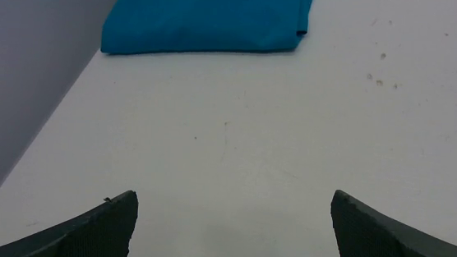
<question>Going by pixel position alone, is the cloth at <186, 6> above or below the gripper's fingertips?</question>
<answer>above</answer>
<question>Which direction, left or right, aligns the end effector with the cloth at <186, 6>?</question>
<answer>left</answer>
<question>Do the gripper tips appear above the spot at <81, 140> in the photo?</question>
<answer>no</answer>
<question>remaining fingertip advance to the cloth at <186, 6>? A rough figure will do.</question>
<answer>11 in</answer>
